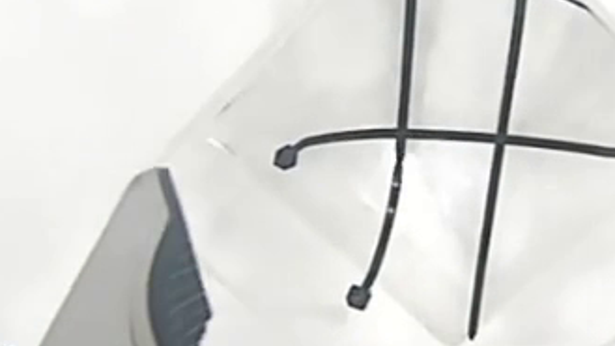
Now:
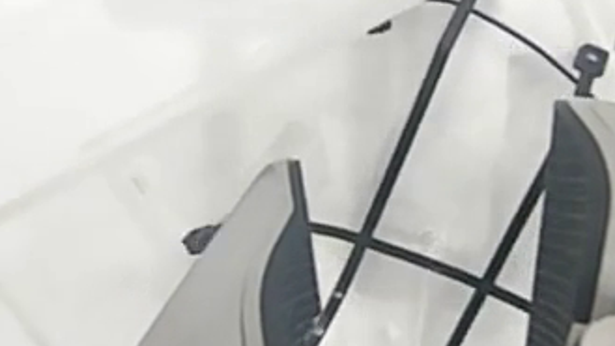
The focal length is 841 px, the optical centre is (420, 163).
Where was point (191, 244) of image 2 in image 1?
[279, 162]
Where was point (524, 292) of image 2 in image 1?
[536, 142]
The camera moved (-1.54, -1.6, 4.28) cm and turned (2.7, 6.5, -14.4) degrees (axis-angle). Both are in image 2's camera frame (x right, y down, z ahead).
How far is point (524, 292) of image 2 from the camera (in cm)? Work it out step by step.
Match in image 1: (536, 142)
Lens distortion: small
Corrected for the turn = (536, 142) rotated by (-2.7, -6.5, 14.4) degrees = (438, 199)
Parallax in y = 199 − 292 = -93 px
Pixels from centre = 199 − 163 = 36 px
Depth = (focal length × move down − pixels from centre × move ahead) ÷ parallax = (841 × (-1.6) − 36 × 4.28) ÷ (-93) = (-1345.6 − 154.08) ÷ (-93) = -1499.68 ÷ (-93) = 16.1 cm
